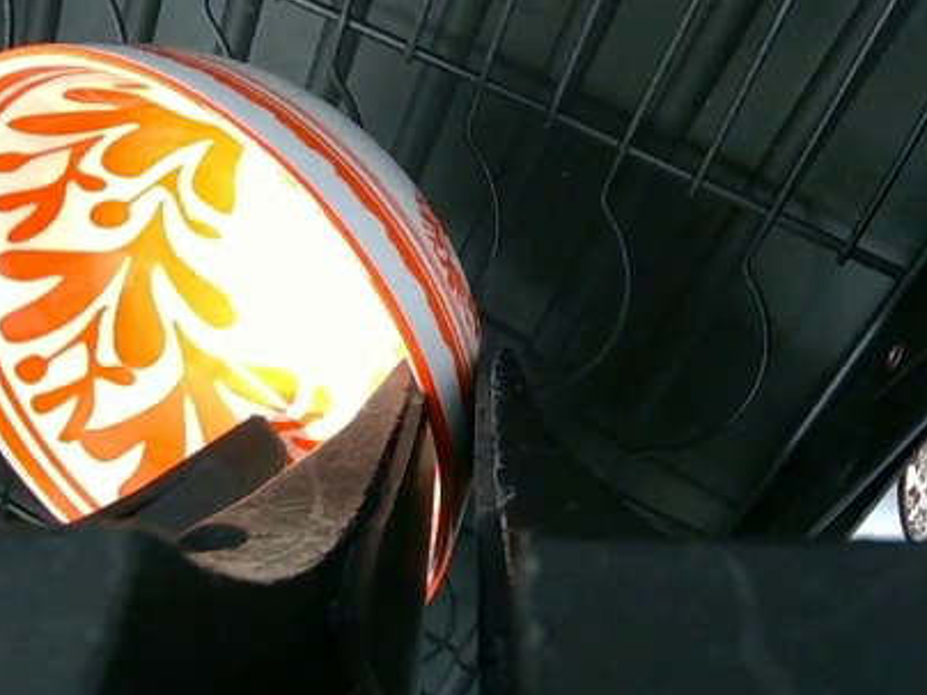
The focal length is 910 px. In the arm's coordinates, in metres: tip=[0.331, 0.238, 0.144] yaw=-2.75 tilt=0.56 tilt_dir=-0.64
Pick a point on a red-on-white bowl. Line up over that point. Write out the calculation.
Red-on-white bowl: at (166, 251)
Spot straight below the gripper: (593, 174)
Offset right in the image: about -0.072 m
Offset up in the image: about 0.003 m
Image right, in the arm's axes = (cos(yaw), sin(yaw)) = (cos(-2.75), sin(-2.75)) = (-0.924, -0.382)
Image up, in the arm's axes = (-sin(yaw), cos(yaw)) = (0.382, -0.924)
Move = offset right * image right + offset up * image up = -0.072 * (-0.924, -0.382) + 0.003 * (0.382, -0.924) = (0.068, 0.025) m
New position = tip + move = (0.331, 0.238) + (0.068, 0.025) = (0.399, 0.263) m
Distance to move = sqrt(0.068^2 + 0.025^2) = 0.072 m
Lined up already (within 0.02 m)? 0.072 >= 0.02, so no
